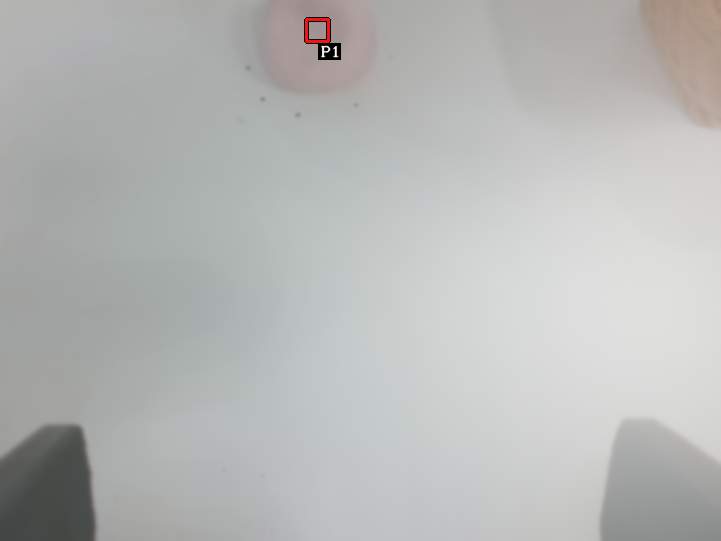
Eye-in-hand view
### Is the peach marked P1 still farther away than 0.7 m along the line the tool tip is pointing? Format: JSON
{"value": false}

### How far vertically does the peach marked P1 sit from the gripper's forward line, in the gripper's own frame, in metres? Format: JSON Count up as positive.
{"up_m": 0.04}

